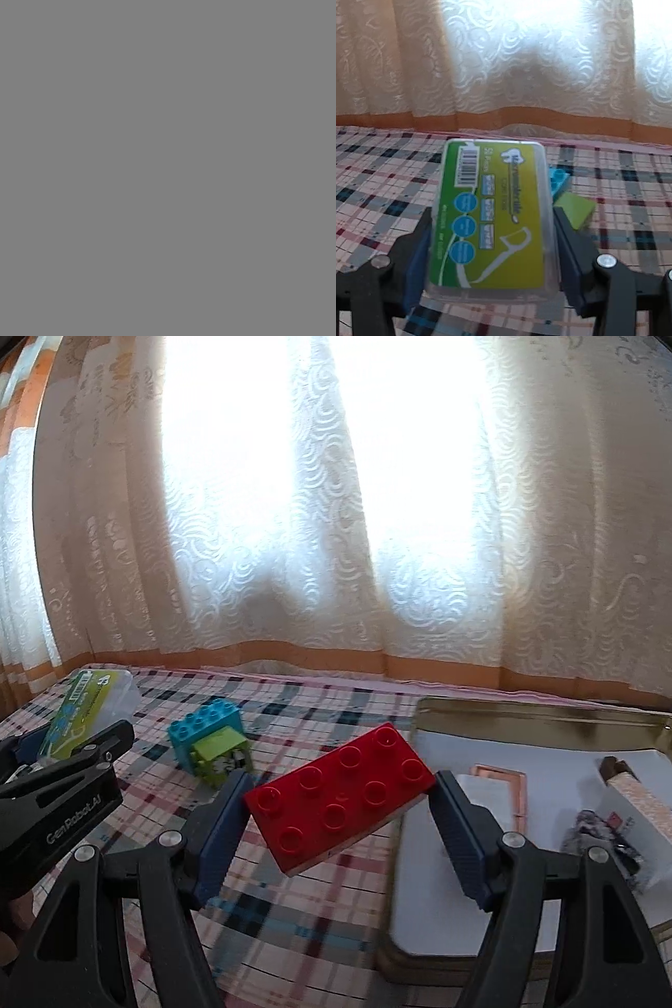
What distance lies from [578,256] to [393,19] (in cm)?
40.0

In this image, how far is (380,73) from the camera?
0.373 meters

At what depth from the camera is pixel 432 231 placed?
9.8 centimetres

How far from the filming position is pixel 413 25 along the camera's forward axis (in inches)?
11.85

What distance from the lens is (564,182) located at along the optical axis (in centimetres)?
22.6

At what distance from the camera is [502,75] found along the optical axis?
0.363m

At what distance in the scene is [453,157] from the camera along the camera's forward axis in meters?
0.118

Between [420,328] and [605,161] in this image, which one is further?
[605,161]

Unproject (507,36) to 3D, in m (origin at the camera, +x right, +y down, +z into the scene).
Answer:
(0.006, -0.190, 0.330)

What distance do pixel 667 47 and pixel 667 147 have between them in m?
0.153

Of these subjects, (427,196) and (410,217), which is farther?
(427,196)

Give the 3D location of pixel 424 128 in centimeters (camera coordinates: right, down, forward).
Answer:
(-13.6, -6.8, 41.1)

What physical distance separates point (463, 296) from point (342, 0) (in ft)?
1.560

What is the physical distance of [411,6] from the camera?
0.930 ft

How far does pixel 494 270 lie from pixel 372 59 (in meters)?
0.414

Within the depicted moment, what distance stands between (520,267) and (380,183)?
255 mm

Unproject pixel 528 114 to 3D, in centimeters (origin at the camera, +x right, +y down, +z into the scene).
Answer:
(4.0, -8.6, 39.7)

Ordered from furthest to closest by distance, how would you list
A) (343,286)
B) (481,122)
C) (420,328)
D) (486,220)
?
(481,122)
(420,328)
(486,220)
(343,286)

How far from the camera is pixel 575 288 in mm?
77

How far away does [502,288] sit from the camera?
8.5cm

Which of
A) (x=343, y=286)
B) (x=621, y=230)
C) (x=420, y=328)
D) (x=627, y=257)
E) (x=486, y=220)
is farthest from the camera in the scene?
(x=621, y=230)

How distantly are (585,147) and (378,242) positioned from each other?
0.285m

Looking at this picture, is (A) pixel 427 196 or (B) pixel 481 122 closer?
(A) pixel 427 196
